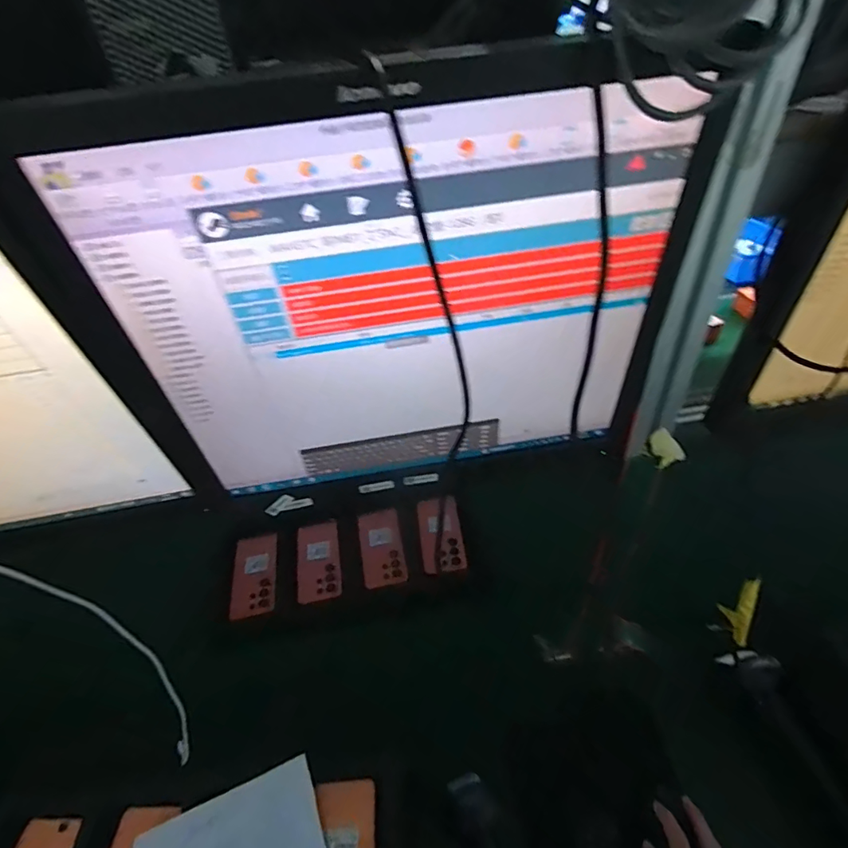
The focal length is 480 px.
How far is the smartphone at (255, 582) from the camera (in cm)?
87.3
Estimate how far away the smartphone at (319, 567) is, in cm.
87.0
